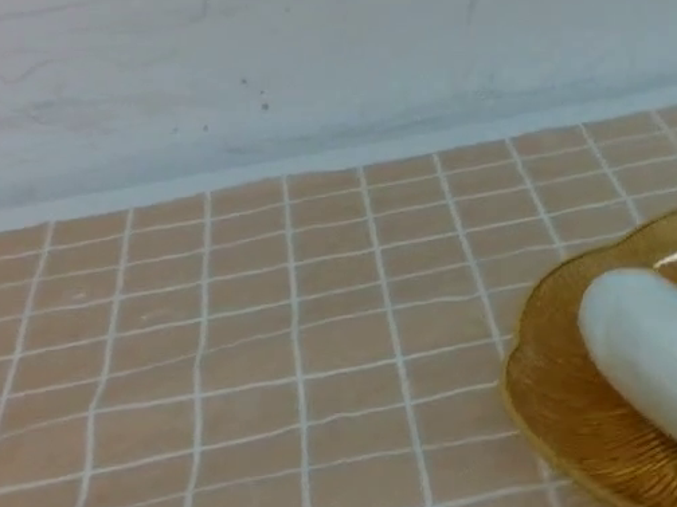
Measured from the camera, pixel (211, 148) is 82cm away.
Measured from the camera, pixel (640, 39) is 78cm away.
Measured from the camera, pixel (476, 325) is 58cm away.
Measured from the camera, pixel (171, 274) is 70cm away.
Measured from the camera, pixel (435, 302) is 61cm away.
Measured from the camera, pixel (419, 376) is 56cm away.
